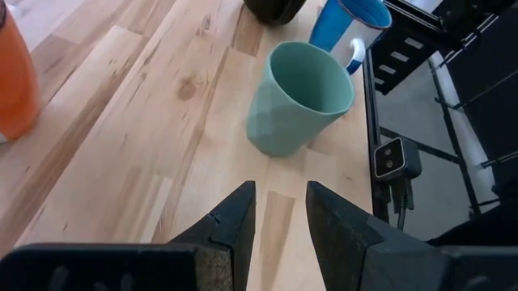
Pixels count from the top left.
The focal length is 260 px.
Query: Image-frame direction for moving the orange mug at pixel column 19, row 81 into line with the gripper: left or right?
Result: right
Query: Taking the orange mug at pixel column 19, row 81 as the reference point, is the green mug at pixel column 304, row 93 to the right or to the left in the picture?
Result: right
Query: Is the white blue-rimmed mug at pixel column 353, row 20 at a distance of more than 21cm from the gripper's fingertips, in a straight line? (yes/no)
Result: yes
Query: Depth from the camera, the orange mug at pixel column 19, row 81 as reference: is the green mug at pixel column 304, row 93 closer or farther?
Result: farther
Query: On the screen, which way vertically is the white blue-rimmed mug at pixel column 353, row 20 from the green mug at pixel column 304, row 93? Up or down?
Result: up
Query: Which vertical image direction gets the gripper lined up with the orange mug at pixel column 19, row 81?
Result: up
